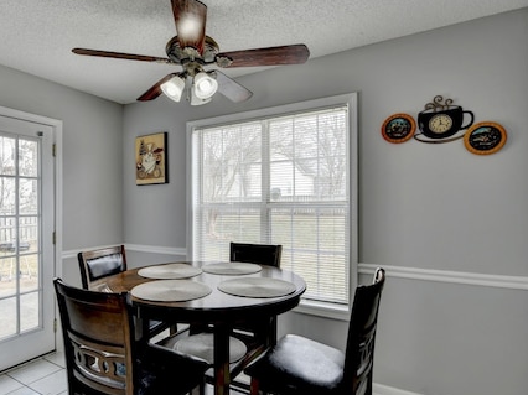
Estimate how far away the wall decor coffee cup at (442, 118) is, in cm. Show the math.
Edges: (416, 118), (475, 118)
Real size ≈ 38.5 cm
Size in the image = 475 − 416 = 59 px
Focal length ≈ 340 px
Depth = focal length × real size / size in the image = 340 × 38.5 / 59 = 221.9 cm
